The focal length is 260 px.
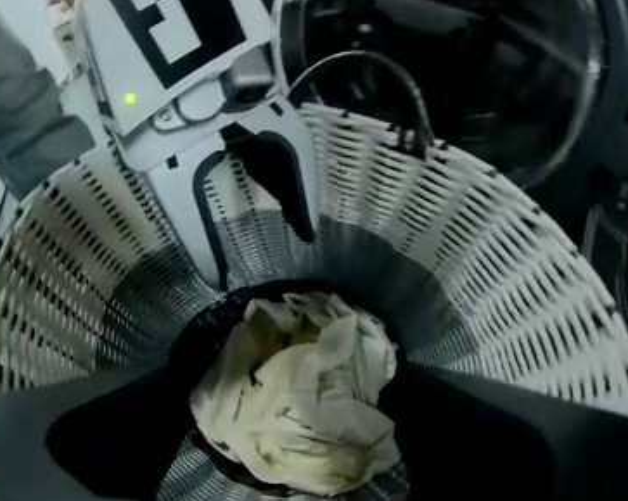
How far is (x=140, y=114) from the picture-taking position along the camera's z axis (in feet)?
0.278

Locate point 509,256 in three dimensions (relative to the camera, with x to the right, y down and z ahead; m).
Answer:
(0.159, 0.006, 0.188)

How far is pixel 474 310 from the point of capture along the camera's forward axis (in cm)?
23.6

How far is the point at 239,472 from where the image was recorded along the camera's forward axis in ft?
0.907

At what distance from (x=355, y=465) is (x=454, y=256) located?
0.852 ft

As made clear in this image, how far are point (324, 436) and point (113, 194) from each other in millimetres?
367

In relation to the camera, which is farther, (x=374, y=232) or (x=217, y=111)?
(x=374, y=232)

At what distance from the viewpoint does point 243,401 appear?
0.345 m

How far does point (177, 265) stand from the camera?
1.073 feet

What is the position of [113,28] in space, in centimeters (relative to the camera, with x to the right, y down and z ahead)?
(-7.5, -8.5, 6.3)

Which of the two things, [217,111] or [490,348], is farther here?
[490,348]

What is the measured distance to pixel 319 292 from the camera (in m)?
0.431

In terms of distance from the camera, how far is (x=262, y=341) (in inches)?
17.92

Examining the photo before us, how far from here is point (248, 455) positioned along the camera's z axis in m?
0.279

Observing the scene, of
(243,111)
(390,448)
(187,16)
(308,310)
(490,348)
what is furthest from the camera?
(308,310)

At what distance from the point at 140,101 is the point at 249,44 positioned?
0.055m

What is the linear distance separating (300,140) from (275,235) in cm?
20.2

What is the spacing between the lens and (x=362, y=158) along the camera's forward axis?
23.1cm

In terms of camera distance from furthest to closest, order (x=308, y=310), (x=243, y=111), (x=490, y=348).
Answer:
(x=308, y=310)
(x=490, y=348)
(x=243, y=111)

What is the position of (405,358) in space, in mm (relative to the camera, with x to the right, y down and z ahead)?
(134, 156, 358)

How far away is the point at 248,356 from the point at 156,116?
420 mm

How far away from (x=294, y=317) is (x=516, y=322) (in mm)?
311

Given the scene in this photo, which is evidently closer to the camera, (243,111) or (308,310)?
(243,111)
